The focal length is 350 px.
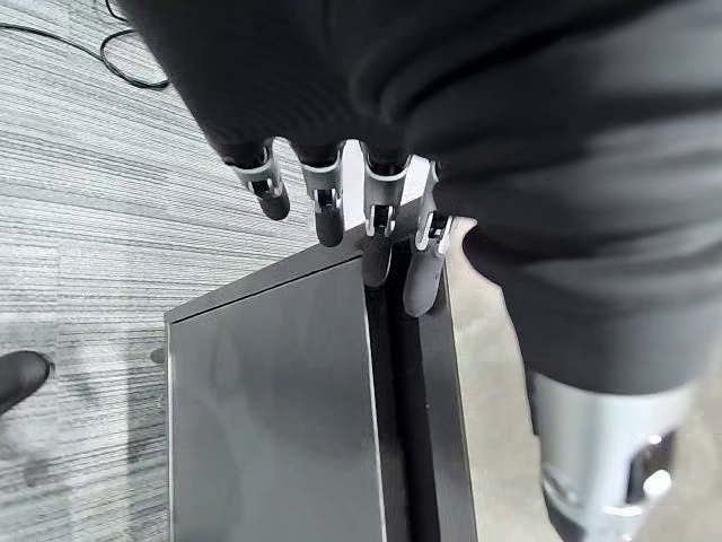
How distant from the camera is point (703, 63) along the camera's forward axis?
1.56 inches

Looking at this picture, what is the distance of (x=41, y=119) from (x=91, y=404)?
1.507 ft

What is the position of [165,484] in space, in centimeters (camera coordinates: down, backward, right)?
(33.6, -61.6, -35.4)

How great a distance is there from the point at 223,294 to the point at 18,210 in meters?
0.459

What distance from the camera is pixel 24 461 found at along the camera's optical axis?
0.502 m

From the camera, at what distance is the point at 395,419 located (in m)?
0.176

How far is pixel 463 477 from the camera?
14.9 cm

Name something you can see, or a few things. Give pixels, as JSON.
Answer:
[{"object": "dark cabinet", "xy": [283, 394]}]

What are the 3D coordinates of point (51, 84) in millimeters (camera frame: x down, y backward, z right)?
(-337, -565, -515)

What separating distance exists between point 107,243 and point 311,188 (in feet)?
2.048

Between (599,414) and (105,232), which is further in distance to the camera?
(105,232)

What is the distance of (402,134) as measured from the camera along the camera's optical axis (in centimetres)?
7.6

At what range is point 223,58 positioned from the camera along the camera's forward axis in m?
0.062

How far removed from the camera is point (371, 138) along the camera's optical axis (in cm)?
8.5

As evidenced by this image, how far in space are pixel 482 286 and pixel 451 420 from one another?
0.059 m

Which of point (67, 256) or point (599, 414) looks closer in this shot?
point (599, 414)

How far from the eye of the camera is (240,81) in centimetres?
6.7

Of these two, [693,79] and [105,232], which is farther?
[105,232]
